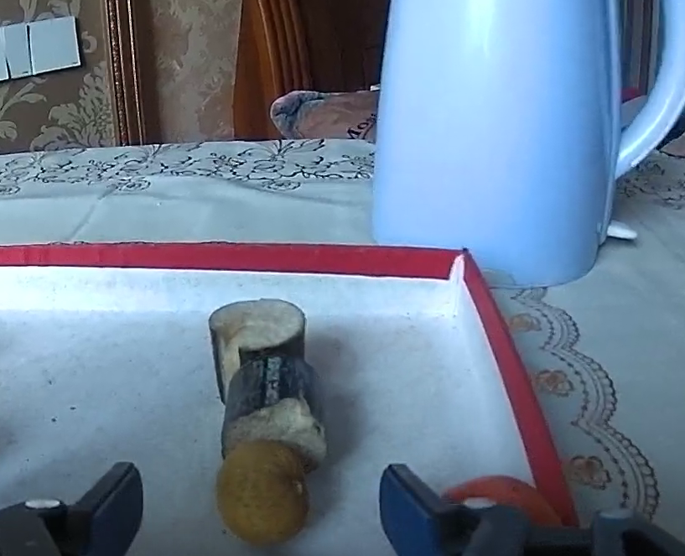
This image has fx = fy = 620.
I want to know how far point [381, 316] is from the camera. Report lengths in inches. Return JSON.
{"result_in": 11.5}
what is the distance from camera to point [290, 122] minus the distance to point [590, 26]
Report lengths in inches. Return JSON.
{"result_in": 32.8}
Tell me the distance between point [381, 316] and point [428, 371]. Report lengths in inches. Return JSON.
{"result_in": 1.7}
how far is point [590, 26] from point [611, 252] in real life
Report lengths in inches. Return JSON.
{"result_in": 6.0}
